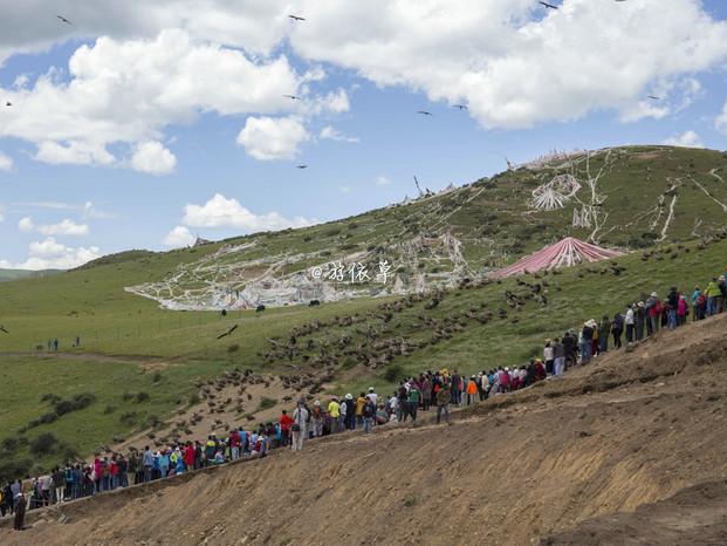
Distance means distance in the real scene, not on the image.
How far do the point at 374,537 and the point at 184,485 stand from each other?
11.5m

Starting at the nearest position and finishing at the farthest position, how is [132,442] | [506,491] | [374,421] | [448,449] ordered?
[506,491], [448,449], [374,421], [132,442]

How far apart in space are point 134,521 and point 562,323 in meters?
26.2

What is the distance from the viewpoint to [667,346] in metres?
27.0

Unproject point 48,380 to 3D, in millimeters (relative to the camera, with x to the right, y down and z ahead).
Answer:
(-22171, 7545, 59038)

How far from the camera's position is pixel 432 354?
157 feet

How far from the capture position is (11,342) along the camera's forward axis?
3081 inches

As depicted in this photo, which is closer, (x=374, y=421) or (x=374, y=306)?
(x=374, y=421)

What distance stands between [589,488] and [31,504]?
23.4 m

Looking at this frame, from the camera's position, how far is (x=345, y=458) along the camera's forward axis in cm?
2579

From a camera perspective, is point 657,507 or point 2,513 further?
point 2,513

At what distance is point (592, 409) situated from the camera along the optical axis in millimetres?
21488

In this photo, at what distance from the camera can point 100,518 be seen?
29.6 meters

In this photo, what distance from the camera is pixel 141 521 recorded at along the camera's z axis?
92.3 feet

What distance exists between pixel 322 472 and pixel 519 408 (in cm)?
635

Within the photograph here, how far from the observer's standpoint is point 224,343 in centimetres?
6158

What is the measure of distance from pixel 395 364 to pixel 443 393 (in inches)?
785

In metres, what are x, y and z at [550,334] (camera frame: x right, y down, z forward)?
(9.82, 3.23, 44.27)

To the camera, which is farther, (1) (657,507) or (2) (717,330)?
(2) (717,330)

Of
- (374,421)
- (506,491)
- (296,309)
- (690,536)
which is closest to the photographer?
(690,536)

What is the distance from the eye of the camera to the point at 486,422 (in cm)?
2434

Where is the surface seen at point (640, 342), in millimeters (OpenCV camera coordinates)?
(9560, 2402, 29124)

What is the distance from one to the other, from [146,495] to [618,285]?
104 feet
